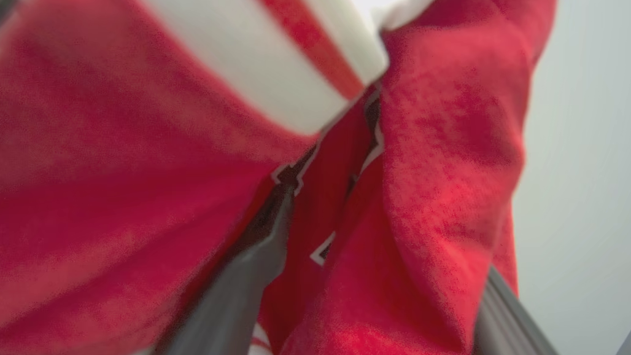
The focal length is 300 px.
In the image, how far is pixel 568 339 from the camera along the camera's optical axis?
47.3 cm

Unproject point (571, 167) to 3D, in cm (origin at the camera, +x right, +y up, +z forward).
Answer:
(42.8, 1.7, 46.5)

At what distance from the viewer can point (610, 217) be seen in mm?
439

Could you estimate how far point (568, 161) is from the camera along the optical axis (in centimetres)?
46.7

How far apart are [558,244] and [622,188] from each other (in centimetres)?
13.1

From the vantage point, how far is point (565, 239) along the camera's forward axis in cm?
47.4

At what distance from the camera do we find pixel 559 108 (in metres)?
0.47

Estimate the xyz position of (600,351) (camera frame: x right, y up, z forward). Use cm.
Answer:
(49.0, -29.8, 44.7)

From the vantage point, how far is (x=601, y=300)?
447mm

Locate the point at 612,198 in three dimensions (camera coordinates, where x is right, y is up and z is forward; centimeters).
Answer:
(48.0, -3.2, 43.7)

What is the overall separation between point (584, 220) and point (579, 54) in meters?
0.27

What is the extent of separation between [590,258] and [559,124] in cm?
23.3

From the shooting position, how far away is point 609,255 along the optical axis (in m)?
0.44

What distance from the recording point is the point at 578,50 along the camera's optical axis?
0.45 meters

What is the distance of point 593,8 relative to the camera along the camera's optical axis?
0.44 m
